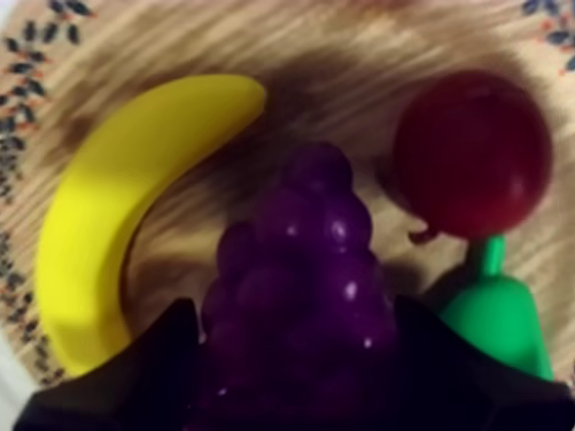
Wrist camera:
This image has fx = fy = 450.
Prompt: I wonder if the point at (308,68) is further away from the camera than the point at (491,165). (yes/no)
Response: yes

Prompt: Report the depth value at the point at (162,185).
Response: around 14.0 cm

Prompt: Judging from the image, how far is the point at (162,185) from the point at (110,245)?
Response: around 2.8 cm

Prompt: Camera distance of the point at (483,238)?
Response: around 13.3 cm

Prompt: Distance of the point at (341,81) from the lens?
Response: around 14.8 cm

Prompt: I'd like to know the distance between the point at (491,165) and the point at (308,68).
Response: around 7.2 cm

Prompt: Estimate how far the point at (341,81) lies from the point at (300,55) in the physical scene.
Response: around 1.7 cm

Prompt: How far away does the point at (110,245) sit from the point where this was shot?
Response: around 14.2 cm

